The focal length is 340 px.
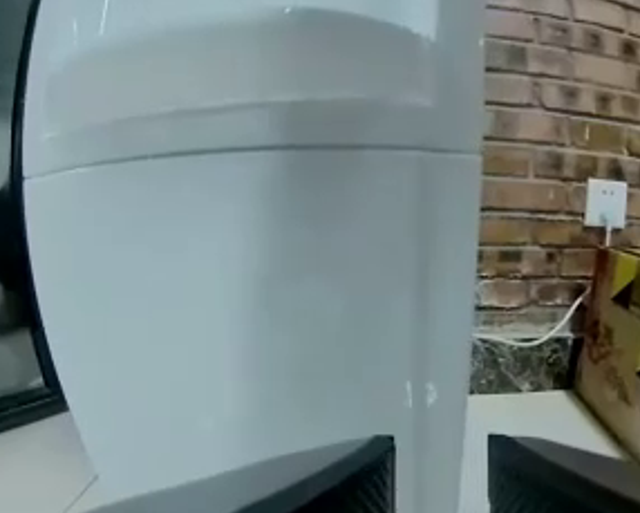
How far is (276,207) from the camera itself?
0.585 feet

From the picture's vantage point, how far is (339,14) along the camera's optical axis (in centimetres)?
17.6

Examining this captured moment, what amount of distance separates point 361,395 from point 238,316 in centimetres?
8.6

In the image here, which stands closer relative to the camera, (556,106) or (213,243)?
(213,243)

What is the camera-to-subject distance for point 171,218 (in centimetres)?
19.2

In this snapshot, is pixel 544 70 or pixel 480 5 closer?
pixel 480 5

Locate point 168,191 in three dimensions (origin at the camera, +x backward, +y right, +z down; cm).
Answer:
(-18.9, -8.3, -3.5)

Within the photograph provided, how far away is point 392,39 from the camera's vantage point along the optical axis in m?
0.14

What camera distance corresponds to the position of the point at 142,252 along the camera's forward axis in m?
0.20

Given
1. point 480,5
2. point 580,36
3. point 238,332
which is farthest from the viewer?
point 580,36

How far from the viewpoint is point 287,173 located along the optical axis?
0.17m

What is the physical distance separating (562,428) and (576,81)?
623 mm

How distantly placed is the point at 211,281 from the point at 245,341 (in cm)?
3.9

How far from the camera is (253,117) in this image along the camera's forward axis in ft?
0.55

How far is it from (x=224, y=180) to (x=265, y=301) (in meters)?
0.07

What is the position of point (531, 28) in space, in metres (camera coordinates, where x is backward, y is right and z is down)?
(-0.449, 0.336, -0.416)

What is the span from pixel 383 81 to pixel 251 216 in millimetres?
94

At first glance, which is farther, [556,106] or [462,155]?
[556,106]

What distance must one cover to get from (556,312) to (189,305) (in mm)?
604

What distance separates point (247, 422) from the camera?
8.49 inches

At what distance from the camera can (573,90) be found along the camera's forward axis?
44.6 centimetres

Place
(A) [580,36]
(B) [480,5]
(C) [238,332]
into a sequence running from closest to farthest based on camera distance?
(B) [480,5]
(C) [238,332]
(A) [580,36]

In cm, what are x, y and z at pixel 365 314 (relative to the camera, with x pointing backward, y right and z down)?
(-18.5, 2.4, 3.2)
